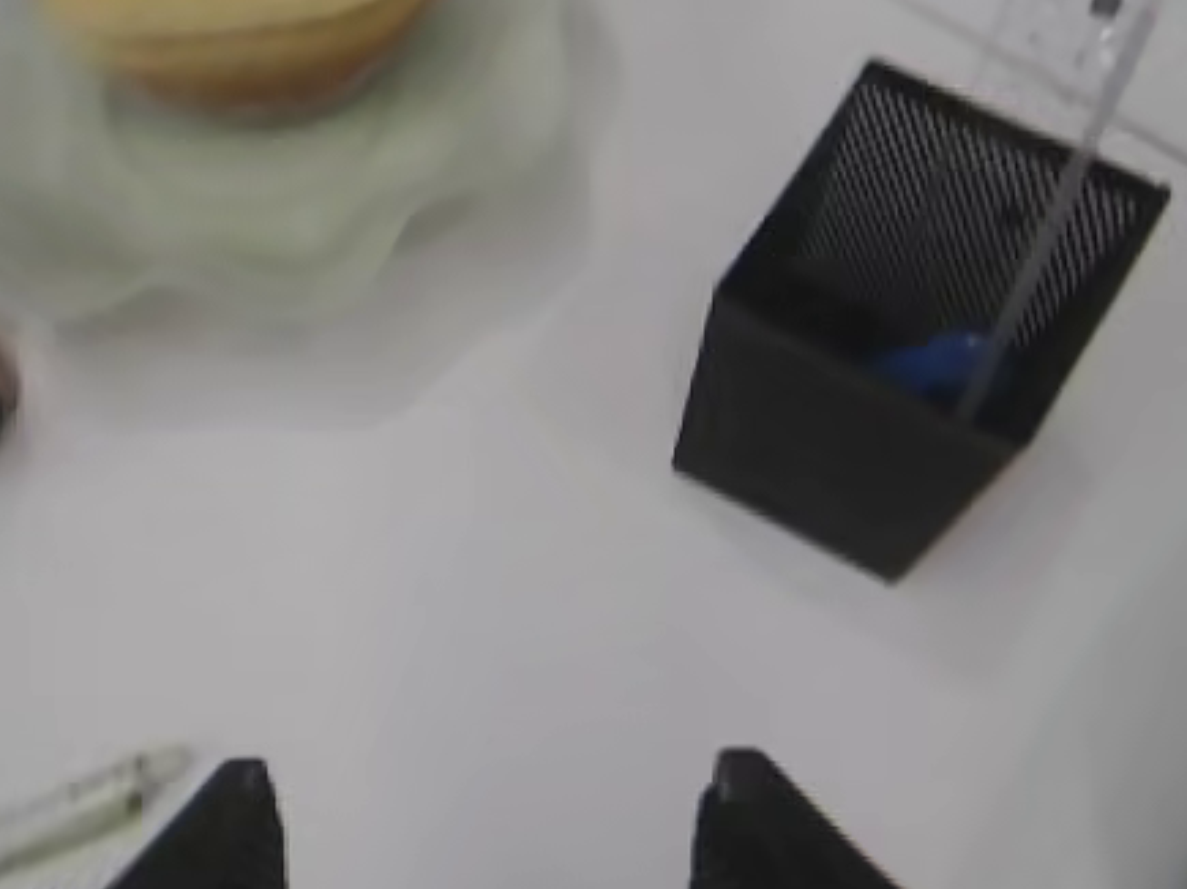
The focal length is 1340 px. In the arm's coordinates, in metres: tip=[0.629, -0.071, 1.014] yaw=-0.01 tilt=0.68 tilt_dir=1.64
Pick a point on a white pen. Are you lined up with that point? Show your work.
White pen: pixel (64, 822)
Where the gripper would land, going straight down: (528, 833)
Offset right in the image: about -0.125 m
Offset up in the image: about 0.005 m
Image right, in the arm's axes = (cos(yaw), sin(yaw)) = (cos(-0.01), sin(-0.01)) = (1.000, -0.010)
Image up, in the arm's axes = (-sin(yaw), cos(yaw)) = (0.010, 1.000)
Move = offset right * image right + offset up * image up = -0.125 * (1.000, -0.010) + 0.005 * (0.010, 1.000) = (-0.125, 0.006) m
New position = tip + move = (0.629, -0.071) + (-0.125, 0.006) = (0.504, -0.065) m
Distance to move = sqrt((-0.125)^2 + 0.006^2) = 0.125 m
Lined up (within 0.02 m)? 0.125 >= 0.02, so no
